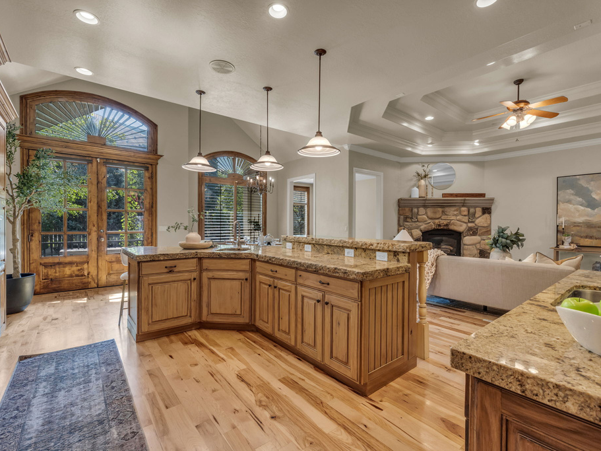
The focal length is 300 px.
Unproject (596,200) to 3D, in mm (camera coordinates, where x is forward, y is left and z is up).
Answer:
(5238, -5307, 452)

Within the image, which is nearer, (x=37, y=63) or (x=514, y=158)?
(x=37, y=63)

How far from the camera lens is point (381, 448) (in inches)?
62.2

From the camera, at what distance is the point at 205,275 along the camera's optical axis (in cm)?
322

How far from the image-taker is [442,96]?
4.64m

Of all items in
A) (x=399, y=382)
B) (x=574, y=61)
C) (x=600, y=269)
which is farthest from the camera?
(x=600, y=269)

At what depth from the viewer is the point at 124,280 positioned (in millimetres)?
3503

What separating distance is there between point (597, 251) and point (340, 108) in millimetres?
5197

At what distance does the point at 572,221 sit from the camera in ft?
18.0

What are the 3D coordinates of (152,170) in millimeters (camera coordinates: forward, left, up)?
(5728, 2856, 1056)

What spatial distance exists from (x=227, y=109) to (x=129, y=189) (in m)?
2.69

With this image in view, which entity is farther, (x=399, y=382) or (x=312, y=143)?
(x=312, y=143)

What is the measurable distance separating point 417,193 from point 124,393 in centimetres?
634

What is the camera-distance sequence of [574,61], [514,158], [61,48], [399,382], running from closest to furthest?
[399,382]
[61,48]
[574,61]
[514,158]

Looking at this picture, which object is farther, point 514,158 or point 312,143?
point 514,158

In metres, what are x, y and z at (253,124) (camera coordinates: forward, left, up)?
(6.85, 1.10, 2.34)

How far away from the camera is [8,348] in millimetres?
2781

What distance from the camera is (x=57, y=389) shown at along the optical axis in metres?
2.15

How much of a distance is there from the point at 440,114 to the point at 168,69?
4347 millimetres

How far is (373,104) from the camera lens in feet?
14.0

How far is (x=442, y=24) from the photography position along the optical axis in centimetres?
242

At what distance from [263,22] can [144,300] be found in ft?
8.98

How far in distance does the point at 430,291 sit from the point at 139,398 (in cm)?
372
